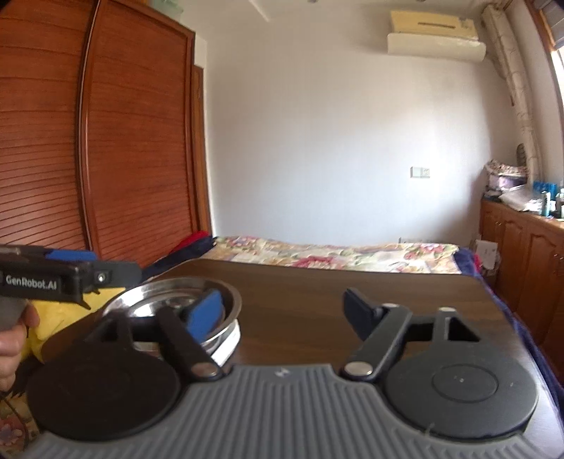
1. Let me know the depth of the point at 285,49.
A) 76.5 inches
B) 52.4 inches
A) 76.5 inches
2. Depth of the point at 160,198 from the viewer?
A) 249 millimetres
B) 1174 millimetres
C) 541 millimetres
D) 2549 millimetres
B) 1174 millimetres
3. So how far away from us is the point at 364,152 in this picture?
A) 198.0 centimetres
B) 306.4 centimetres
A) 198.0 centimetres
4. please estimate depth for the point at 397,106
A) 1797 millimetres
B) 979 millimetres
A) 1797 millimetres
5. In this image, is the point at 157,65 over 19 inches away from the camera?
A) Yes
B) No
A) Yes
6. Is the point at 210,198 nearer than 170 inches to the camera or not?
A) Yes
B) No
A) Yes
